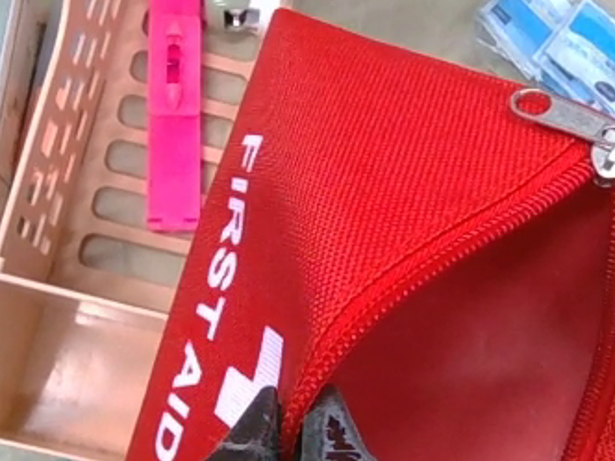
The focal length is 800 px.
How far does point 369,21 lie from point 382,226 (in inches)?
11.75

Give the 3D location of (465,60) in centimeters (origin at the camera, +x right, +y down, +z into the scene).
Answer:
(8.4, -9.0, 42.2)

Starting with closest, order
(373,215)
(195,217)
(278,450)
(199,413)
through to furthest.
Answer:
(278,450) → (373,215) → (199,413) → (195,217)

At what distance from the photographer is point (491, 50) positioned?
1.396 feet

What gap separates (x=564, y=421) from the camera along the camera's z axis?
0.174 m

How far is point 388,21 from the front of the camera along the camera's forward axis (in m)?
0.422

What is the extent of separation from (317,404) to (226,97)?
11.44 inches

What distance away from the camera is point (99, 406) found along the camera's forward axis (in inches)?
14.38

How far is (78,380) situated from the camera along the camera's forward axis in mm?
366

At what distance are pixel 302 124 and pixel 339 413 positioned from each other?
7.1 cm

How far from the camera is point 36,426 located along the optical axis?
0.357 m

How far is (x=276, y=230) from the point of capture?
161 millimetres

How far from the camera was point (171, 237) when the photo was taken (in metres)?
0.383

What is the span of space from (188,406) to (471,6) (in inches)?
12.58

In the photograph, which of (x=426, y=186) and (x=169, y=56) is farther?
(x=169, y=56)

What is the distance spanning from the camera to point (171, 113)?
38.2 cm

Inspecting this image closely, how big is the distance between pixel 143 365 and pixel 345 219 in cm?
24.7

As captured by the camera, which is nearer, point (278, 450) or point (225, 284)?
point (278, 450)

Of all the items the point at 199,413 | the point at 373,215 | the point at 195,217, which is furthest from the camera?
the point at 195,217

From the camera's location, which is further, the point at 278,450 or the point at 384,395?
the point at 384,395

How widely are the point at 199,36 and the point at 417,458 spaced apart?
268 millimetres

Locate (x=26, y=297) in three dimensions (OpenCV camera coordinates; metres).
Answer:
(-0.115, 0.028, 0.330)

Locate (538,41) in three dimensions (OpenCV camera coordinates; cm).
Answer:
(12.1, -9.8, 41.5)
